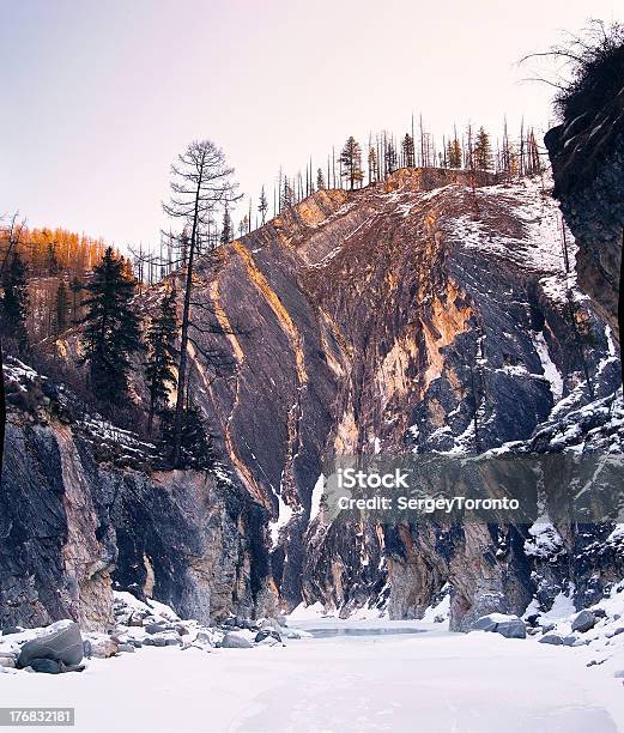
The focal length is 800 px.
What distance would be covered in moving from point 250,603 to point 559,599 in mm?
13792

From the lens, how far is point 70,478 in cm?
2036

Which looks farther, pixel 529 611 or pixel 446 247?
pixel 446 247

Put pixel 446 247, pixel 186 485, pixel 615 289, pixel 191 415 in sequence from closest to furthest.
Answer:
1. pixel 615 289
2. pixel 186 485
3. pixel 191 415
4. pixel 446 247

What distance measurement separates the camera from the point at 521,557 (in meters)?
40.2

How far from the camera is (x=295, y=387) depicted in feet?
258

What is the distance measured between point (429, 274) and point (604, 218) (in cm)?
5657

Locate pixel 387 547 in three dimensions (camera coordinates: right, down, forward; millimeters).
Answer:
(5210, 12529, 55062)

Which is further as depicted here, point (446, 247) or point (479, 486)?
point (446, 247)

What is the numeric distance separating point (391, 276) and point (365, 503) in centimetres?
2284

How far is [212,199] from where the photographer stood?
33.3 meters

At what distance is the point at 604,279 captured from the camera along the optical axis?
14.5m

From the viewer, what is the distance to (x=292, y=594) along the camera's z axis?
2808 inches

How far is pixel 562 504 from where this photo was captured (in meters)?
37.8

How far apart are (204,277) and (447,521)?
42277mm

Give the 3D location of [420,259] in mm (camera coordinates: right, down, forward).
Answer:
(9798, -9636, 71688)

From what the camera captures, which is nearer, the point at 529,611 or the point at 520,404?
the point at 529,611

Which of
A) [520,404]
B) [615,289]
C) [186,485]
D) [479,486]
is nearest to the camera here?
[615,289]

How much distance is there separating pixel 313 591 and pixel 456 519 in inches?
1167

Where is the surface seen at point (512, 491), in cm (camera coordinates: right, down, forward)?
(1080, 676, 4306)

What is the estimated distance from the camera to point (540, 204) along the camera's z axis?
3046 inches

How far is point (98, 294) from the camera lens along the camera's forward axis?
39.4 m

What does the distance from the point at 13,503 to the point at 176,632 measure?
540 centimetres
